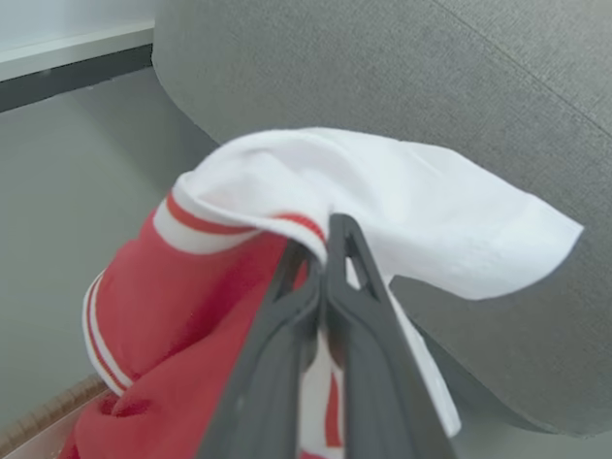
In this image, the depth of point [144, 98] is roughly 571 millimeters.
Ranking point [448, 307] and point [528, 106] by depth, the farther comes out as point [448, 307].
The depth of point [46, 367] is 378 millimeters.
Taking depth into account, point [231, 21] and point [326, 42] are 84 millimeters apart.
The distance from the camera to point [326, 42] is 329 millimeters.
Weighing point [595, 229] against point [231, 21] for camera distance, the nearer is point [595, 229].
